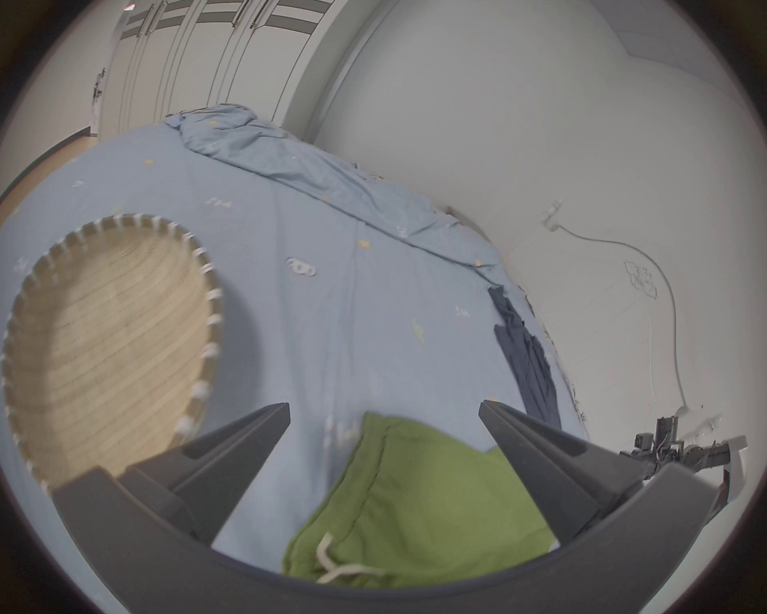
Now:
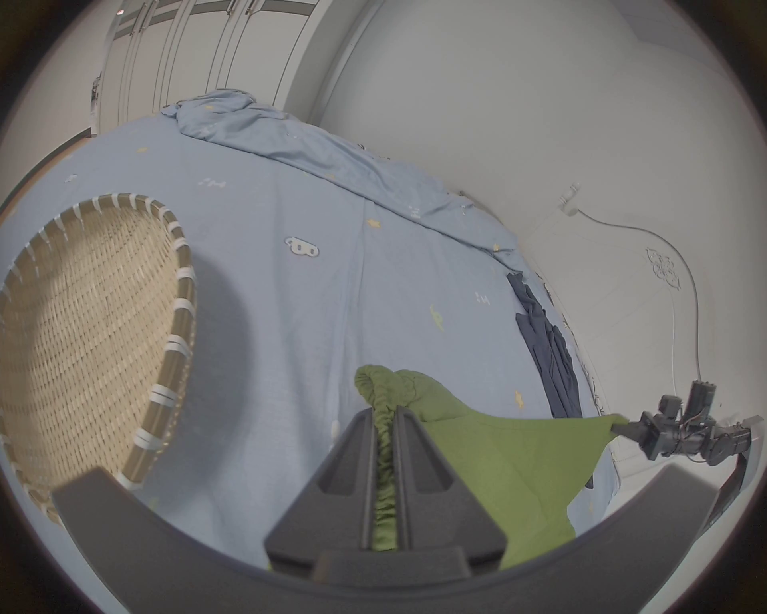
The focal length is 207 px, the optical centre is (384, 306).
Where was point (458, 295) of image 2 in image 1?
[440, 310]
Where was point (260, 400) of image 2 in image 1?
[269, 398]
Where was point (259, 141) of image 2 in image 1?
[260, 161]
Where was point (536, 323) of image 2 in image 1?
[514, 333]
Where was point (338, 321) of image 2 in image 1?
[333, 333]
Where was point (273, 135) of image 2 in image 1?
[272, 155]
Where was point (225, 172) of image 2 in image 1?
[229, 191]
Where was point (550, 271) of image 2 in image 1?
[532, 284]
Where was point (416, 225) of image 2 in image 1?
[403, 244]
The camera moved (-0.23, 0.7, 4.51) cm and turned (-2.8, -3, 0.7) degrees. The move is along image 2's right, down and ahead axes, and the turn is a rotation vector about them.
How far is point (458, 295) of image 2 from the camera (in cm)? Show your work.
Same point in image 1: (440, 310)
Lens distortion: small
Without the rotation = (440, 310) rotated by (2.8, 3, -0.7) degrees = (452, 299)
Parallax in x = 452 - 458 = -6 px, too small to triangulate
Depth: about 41.4 cm
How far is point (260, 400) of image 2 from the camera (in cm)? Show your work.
Same point in image 1: (269, 398)
Lens distortion: too large to triangulate
Depth: about 15.1 cm
